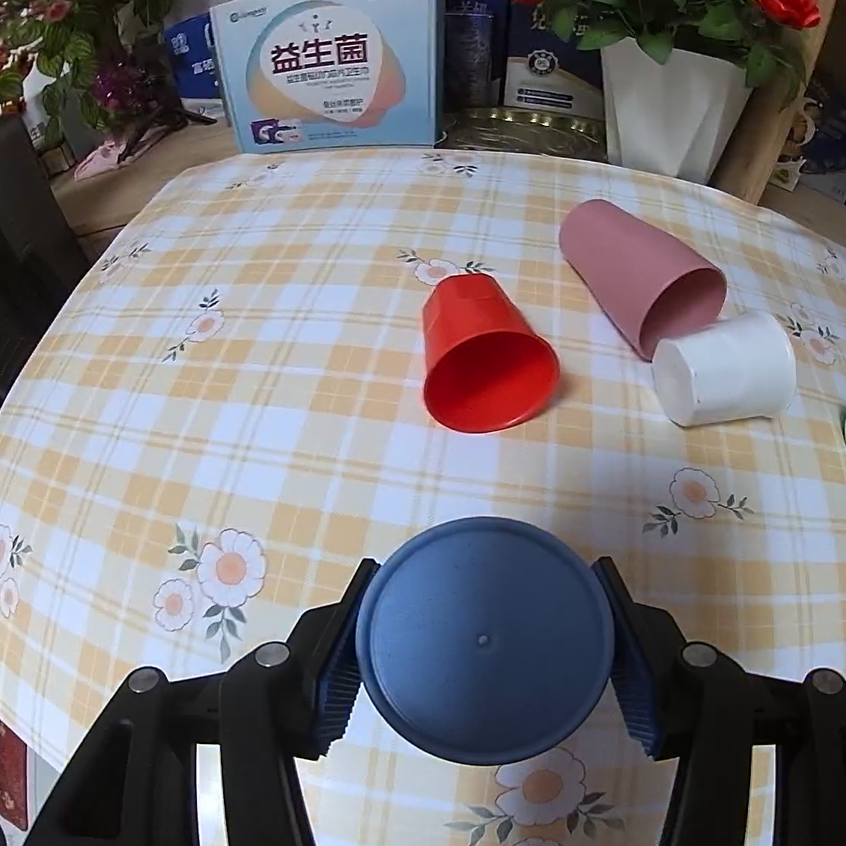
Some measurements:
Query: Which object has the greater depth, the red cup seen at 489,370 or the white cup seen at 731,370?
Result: the red cup
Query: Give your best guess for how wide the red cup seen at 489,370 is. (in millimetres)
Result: 61 mm
